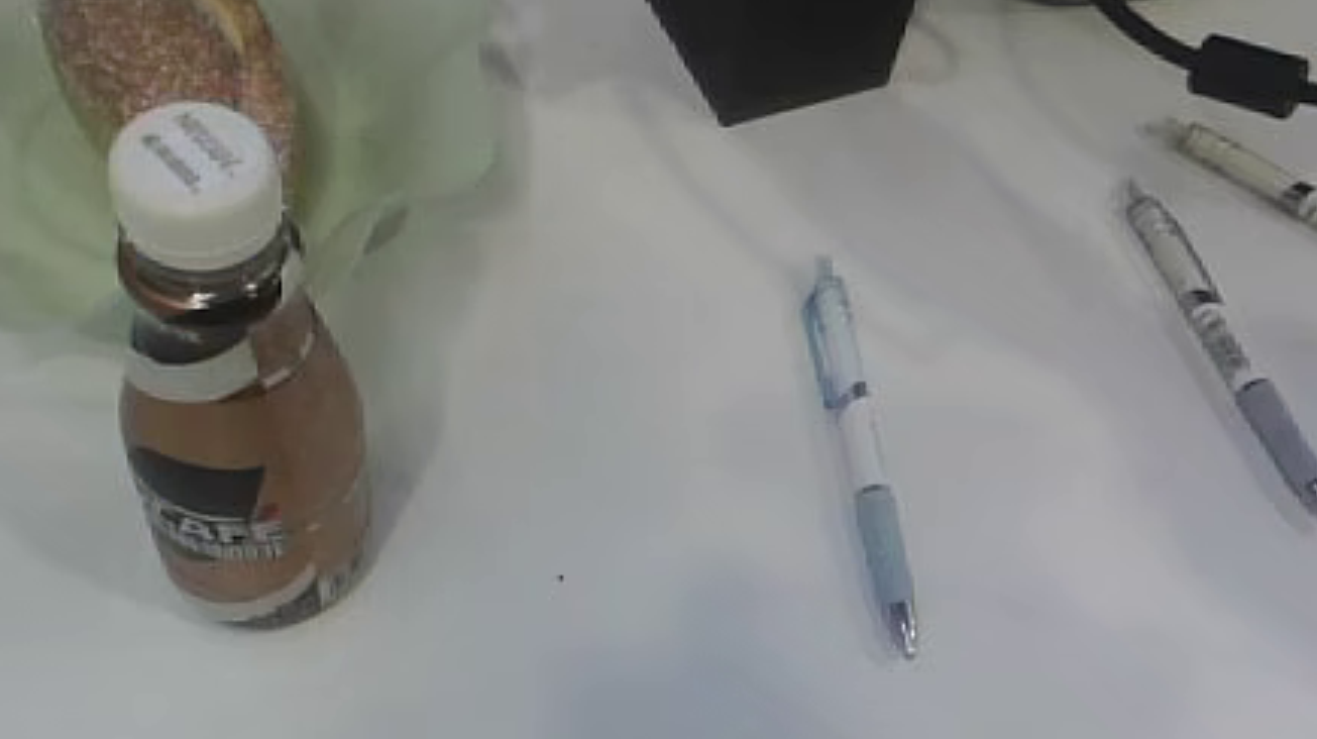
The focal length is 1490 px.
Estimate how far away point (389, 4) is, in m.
0.504
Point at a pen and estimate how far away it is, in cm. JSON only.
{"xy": [1170, 252], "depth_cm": 53.5}
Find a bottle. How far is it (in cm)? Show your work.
Location: (240, 422)
Edge pixels: (124, 371), (342, 357)
Apparent span = √((342 - 124)² + (371 - 357)²) = 218 px
Actual span ≈ 4.9 cm
Depth = focal length × actual span / apparent span = 1490 × 4.9 / 218 = 33.5 cm
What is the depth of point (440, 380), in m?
0.471
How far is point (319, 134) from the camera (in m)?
0.509
